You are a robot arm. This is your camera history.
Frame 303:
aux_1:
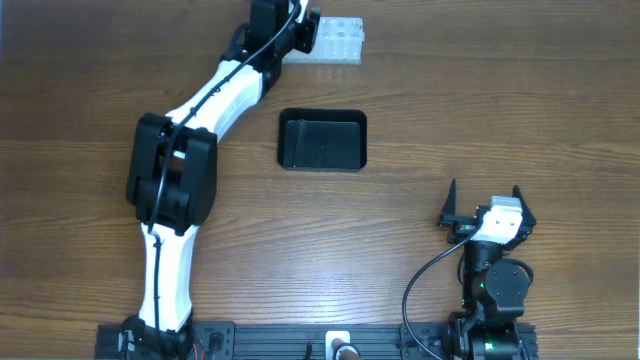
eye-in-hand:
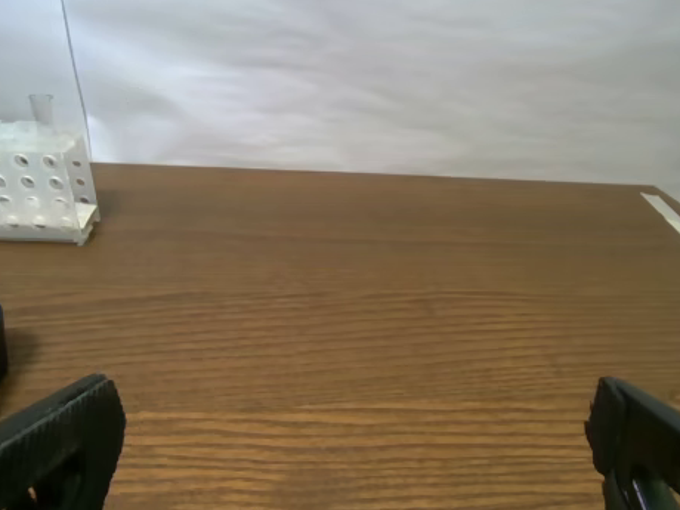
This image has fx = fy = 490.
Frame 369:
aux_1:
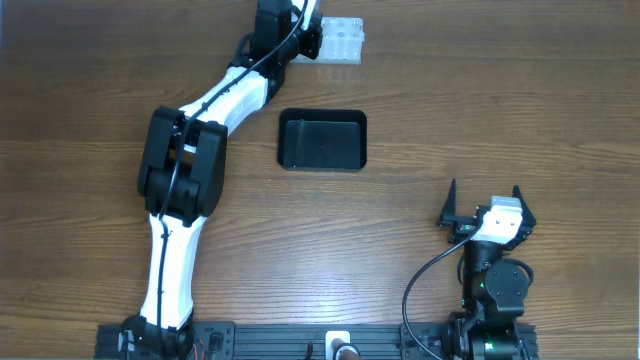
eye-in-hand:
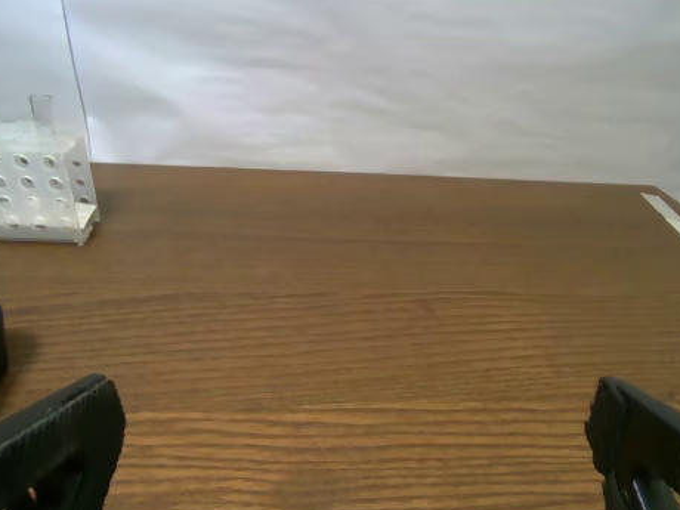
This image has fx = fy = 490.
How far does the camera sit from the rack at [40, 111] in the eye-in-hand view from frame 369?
Approx. 16.3 in
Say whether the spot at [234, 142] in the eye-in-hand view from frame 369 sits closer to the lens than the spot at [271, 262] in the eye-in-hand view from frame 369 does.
No
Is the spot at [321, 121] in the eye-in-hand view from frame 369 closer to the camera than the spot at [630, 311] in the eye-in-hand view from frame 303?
No
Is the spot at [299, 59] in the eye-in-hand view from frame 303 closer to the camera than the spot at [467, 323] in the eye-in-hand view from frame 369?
No
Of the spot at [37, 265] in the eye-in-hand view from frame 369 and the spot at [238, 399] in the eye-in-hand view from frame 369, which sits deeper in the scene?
The spot at [37, 265] in the eye-in-hand view from frame 369
